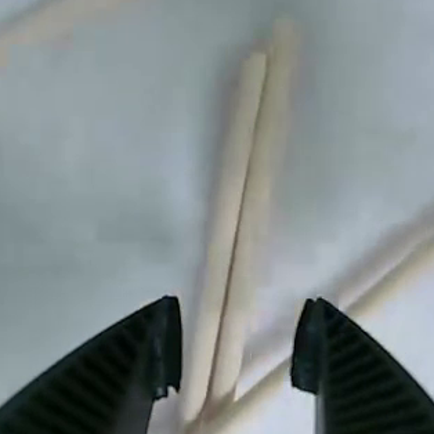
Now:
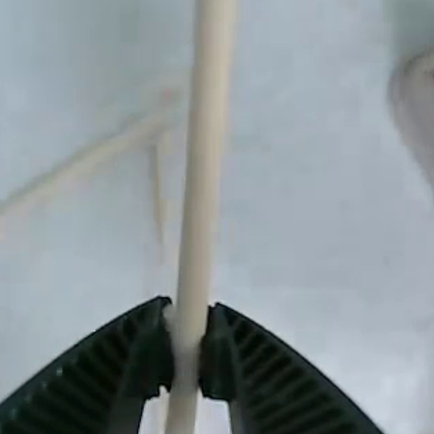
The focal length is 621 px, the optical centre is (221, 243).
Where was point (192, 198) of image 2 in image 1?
moved
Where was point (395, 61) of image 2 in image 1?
out of view
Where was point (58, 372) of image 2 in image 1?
on the gripper
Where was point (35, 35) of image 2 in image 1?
out of view
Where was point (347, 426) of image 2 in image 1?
on the gripper
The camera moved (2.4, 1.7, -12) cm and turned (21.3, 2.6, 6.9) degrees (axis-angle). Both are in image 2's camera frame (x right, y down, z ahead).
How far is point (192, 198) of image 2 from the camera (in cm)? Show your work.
Match in image 1: it moved, so can't triangulate
Depth by eye ≈ 12.5 cm
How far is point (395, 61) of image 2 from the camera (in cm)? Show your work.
Match in image 1: out of view, so can't triangulate
Depth by eye ≈ 25.6 cm
